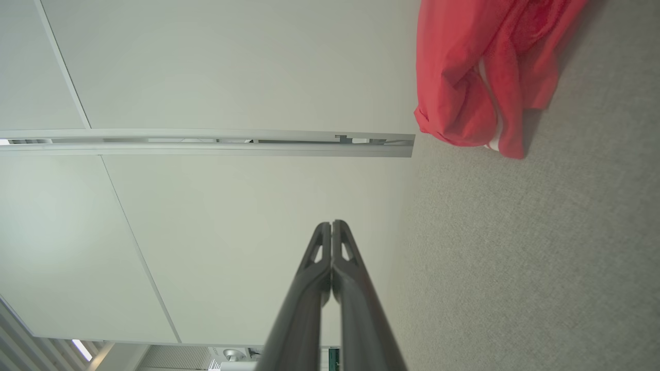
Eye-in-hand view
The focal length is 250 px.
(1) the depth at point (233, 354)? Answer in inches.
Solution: Somewhere near 61.0 in.
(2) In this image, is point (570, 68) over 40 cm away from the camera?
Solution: No.
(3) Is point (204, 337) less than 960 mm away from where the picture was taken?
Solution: No.
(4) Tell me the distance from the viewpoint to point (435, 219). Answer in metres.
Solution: Its depth is about 0.345 m.
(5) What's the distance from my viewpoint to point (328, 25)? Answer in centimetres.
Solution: Estimated at 63.5 cm.
